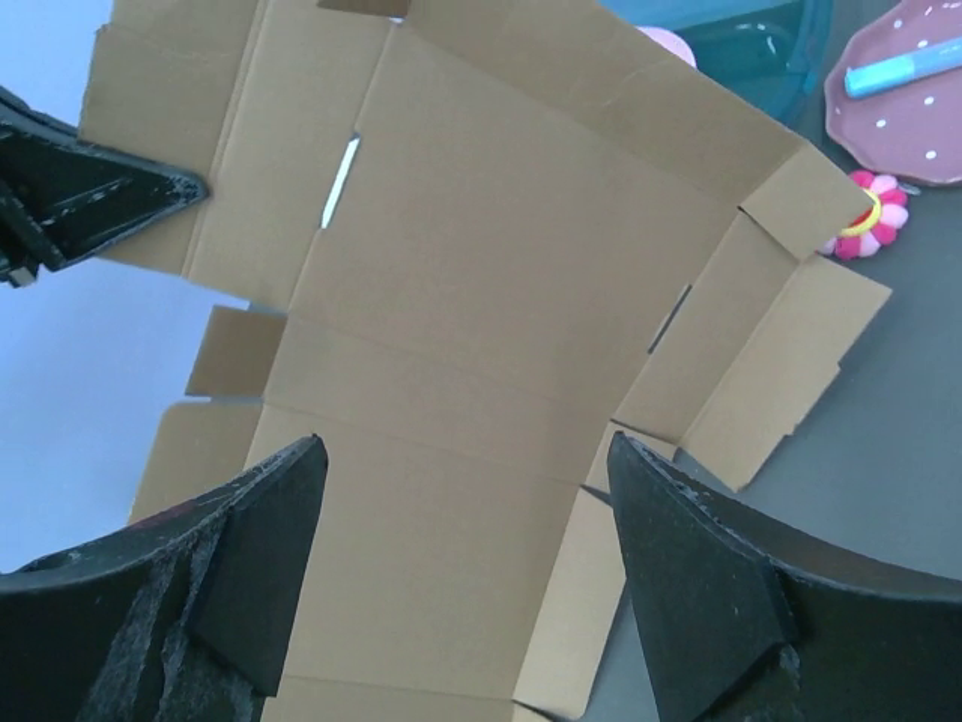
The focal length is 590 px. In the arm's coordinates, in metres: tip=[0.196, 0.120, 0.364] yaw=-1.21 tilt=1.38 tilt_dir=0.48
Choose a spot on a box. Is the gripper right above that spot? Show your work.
Box: pixel (526, 241)
Spot straight below the gripper: (730, 586)
Offset right in the picture ≈ -0.056 m
Offset up in the picture ≈ 0.197 m
Picture right, in the arm's axes = (cos(yaw), sin(yaw)) = (cos(-1.21), sin(-1.21)) = (0.353, -0.936)
Picture up, in the arm's axes = (-sin(yaw), cos(yaw)) = (0.936, 0.353)
Move = offset right × picture right + offset up × picture up = -0.056 × (0.353, -0.936) + 0.197 × (0.936, 0.353) = (0.165, 0.122) m
New position = tip + move = (0.196, 0.120) + (0.165, 0.122) = (0.361, 0.242) m
Distance to move = √(0.165² + 0.122²) = 0.205 m
Lined up (within 0.02 m)? 0.205 ≥ 0.02, so no
